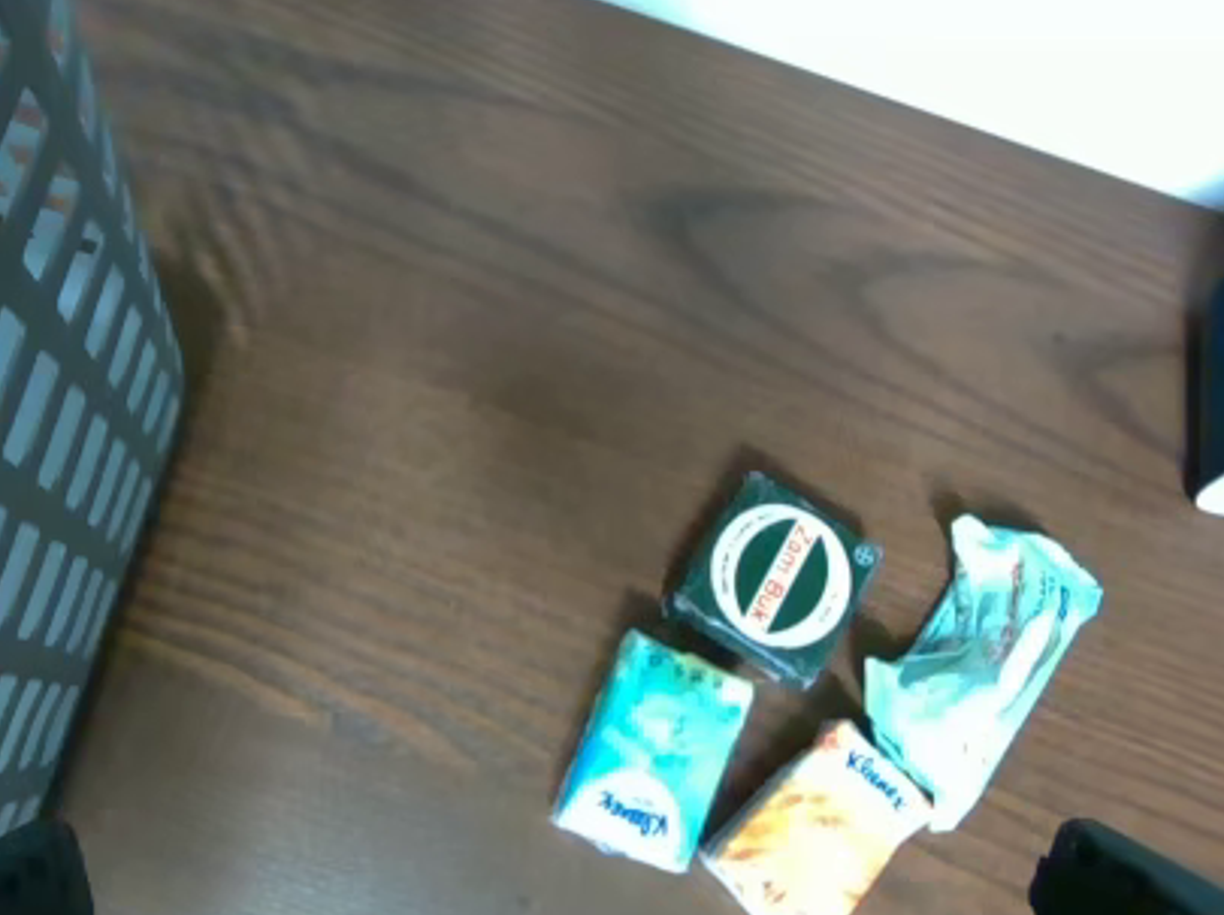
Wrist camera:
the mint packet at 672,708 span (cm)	7.5
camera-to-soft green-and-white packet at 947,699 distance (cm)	36.2
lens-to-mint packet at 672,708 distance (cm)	35.7
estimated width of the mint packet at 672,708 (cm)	5.0
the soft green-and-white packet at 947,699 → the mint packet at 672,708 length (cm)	10.3
